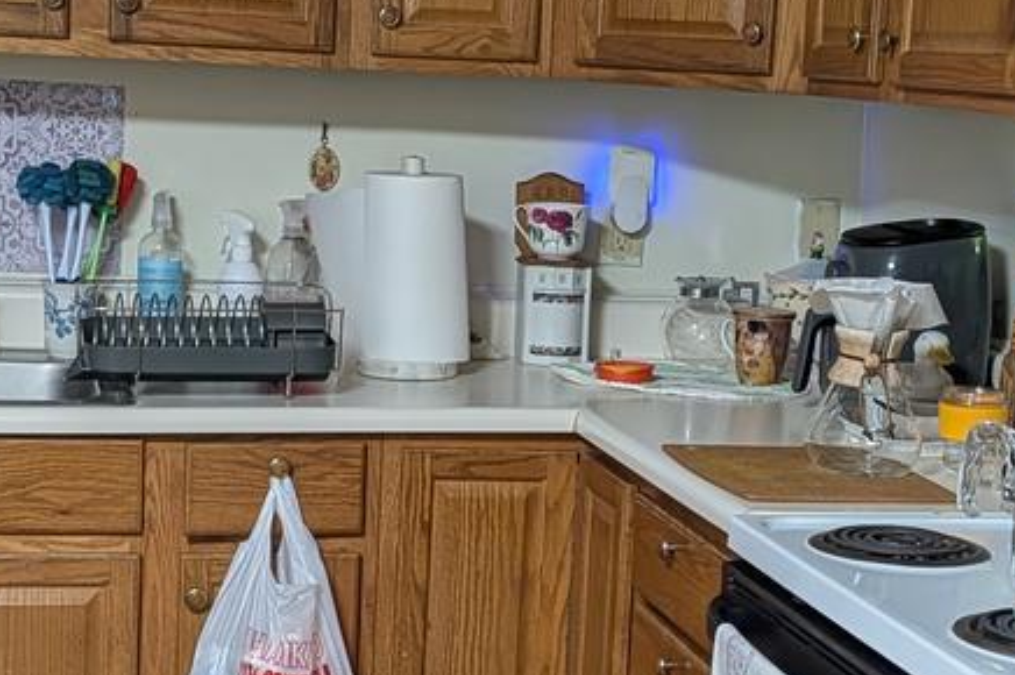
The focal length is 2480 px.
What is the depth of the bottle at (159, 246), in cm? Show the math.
Endpoints: (162, 191), (162, 316)
Real size ≈ 19.2 cm
Size in pixels = 316 − 191 = 125 px
Depth = focal length × real size / size in pixels = 2480 × 19.2 / 125 = 380.9 cm
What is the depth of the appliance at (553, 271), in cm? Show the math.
Endpoints: (552, 173), (554, 366)
Real size ≈ 31.2 cm
Size in pixels = √((554 − 552)² + (366 − 173)²) = 193 px
Depth = focal length × real size / size in pixels = 2480 × 31.2 / 193 = 400.9 cm
